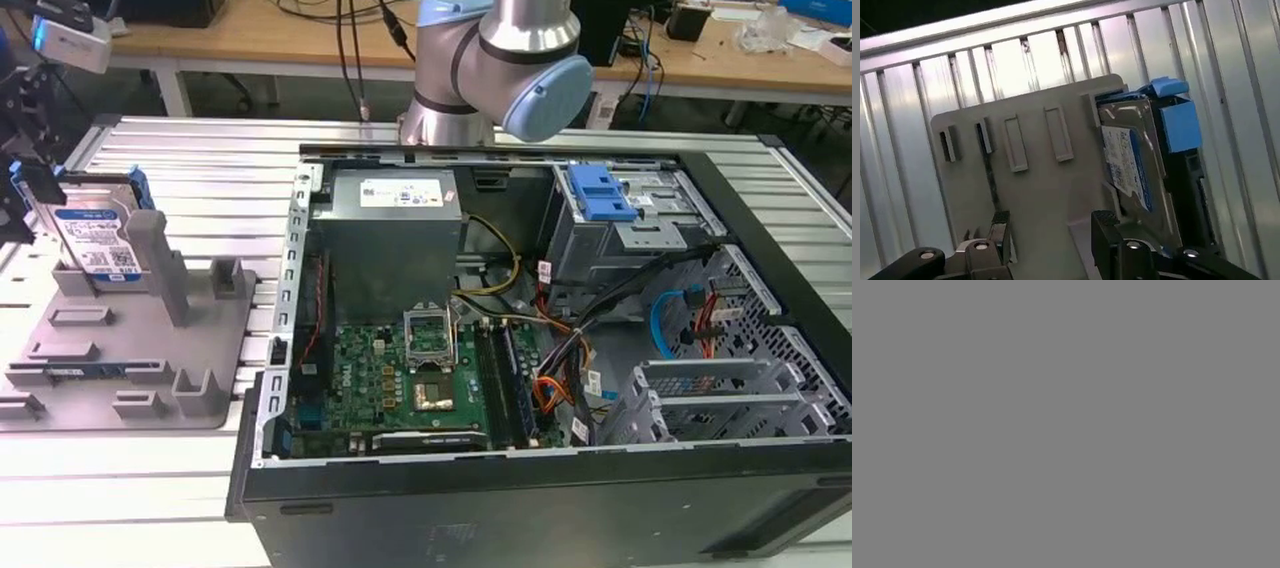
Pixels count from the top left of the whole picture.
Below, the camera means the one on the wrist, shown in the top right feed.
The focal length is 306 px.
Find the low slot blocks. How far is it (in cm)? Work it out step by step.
Position in the image: (1057, 135)
Edge pixels: (1053, 108), (1065, 161)
Apparent size = sqrt((1065 - 1053)^2 + (161 - 108)^2) = 54 px
Real size: about 5.5 cm
Distance from the camera = focal length * real size / apparent size = 306 * 5.5 / 54 = 31.2 cm
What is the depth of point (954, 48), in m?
0.329
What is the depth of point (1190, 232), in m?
0.173
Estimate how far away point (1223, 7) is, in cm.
33.4
